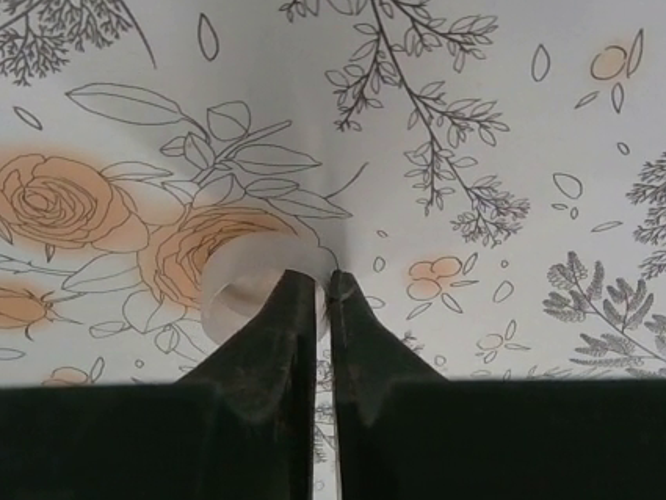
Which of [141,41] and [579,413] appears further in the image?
[141,41]

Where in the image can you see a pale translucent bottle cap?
(240, 292)

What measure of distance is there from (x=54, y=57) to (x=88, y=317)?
7.4cm

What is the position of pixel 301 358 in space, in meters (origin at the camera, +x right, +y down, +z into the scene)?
(-0.005, 0.016, 0.093)

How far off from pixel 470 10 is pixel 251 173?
5.3 cm

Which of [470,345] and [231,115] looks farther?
[470,345]

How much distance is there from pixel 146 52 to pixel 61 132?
0.024 m

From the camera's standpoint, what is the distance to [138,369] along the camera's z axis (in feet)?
0.573

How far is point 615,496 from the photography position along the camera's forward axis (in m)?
0.031

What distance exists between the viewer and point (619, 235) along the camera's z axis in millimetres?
159

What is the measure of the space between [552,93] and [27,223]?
4.44 inches

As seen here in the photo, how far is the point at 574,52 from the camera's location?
0.380 feet

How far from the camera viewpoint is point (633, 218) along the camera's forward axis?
15.5 cm

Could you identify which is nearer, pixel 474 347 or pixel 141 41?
pixel 141 41

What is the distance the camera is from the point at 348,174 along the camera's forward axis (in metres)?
0.131

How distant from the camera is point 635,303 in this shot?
0.183 meters

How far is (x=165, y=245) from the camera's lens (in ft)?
0.457

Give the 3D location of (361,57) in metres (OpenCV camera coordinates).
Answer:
(0.005, -0.035, 0.110)
